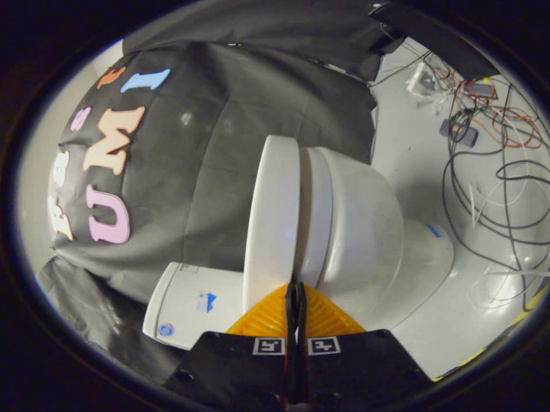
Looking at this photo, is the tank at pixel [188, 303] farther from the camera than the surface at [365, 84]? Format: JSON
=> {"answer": false}
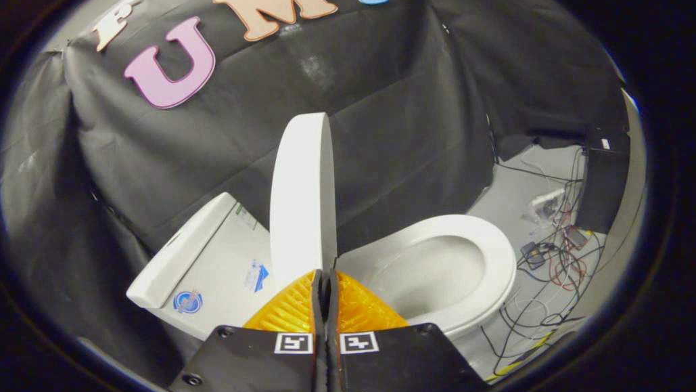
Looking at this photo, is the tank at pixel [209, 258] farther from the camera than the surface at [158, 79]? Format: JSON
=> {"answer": false}
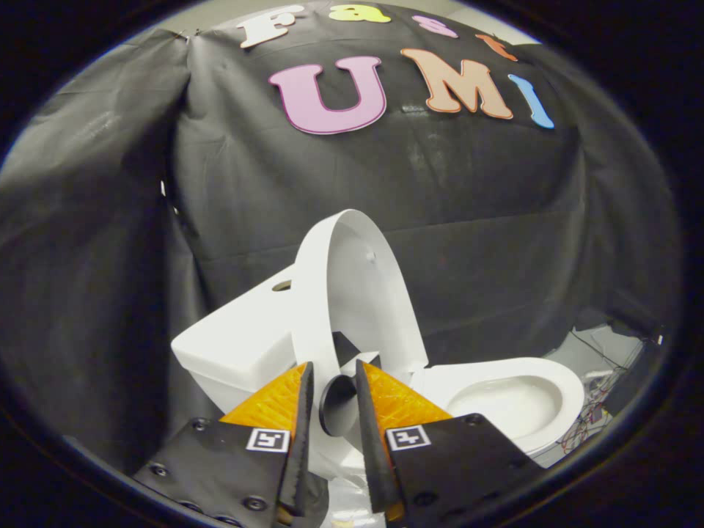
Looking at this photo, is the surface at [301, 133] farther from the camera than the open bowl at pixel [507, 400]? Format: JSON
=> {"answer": true}
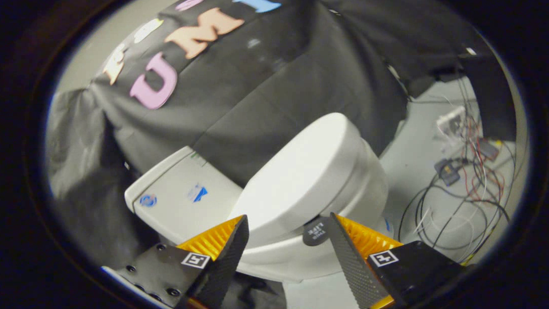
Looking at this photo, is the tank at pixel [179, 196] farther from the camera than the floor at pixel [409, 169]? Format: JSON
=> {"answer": false}
